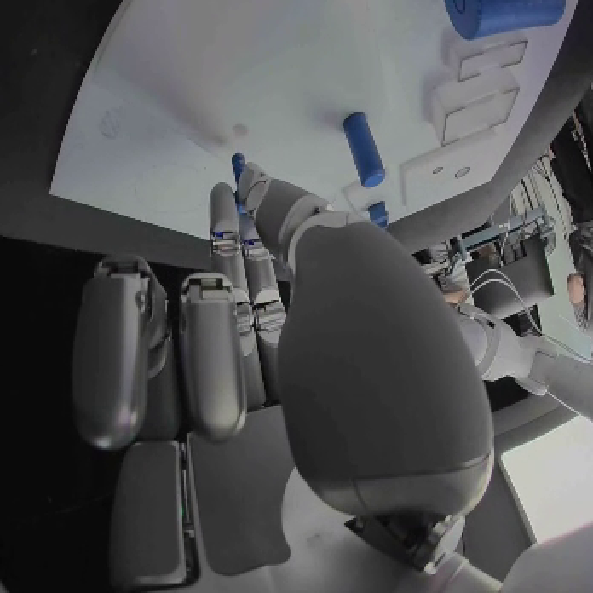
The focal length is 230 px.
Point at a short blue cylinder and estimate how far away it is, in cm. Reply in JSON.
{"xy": [360, 137], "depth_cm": 13.1}
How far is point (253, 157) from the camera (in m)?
0.156
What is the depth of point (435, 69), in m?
0.116
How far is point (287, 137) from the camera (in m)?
0.149
